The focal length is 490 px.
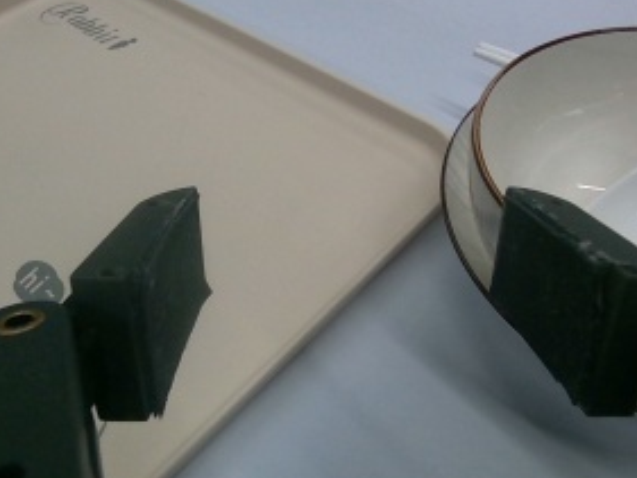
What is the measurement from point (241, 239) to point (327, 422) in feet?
0.280

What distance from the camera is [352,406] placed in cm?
17.5

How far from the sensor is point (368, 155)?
235 millimetres

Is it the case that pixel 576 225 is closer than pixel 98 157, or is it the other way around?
pixel 576 225

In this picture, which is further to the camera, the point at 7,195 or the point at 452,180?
the point at 7,195

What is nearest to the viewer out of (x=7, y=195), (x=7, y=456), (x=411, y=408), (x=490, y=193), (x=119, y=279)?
(x=7, y=456)

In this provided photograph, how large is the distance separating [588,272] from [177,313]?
0.071 meters

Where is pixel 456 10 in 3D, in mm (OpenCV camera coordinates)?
(88, -146, 313)

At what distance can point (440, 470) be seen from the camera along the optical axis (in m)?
0.157

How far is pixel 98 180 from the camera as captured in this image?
0.253 meters

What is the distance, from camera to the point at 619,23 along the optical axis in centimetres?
28.7

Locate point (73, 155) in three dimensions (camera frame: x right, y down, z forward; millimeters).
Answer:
(-134, -46, 269)

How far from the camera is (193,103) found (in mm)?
282

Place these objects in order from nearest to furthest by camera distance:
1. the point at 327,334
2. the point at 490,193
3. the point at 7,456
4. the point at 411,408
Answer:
the point at 7,456, the point at 490,193, the point at 411,408, the point at 327,334

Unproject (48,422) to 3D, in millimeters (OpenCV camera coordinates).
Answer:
(-30, 21, 55)

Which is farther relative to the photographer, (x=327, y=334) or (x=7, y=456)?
(x=327, y=334)

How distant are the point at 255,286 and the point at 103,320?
12.3cm

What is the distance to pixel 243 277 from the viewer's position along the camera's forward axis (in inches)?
7.95

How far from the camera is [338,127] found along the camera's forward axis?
0.251 metres

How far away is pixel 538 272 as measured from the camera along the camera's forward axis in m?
0.093

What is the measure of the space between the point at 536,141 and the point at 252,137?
0.454 ft

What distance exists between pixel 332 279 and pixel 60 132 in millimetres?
194

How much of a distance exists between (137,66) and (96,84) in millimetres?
28
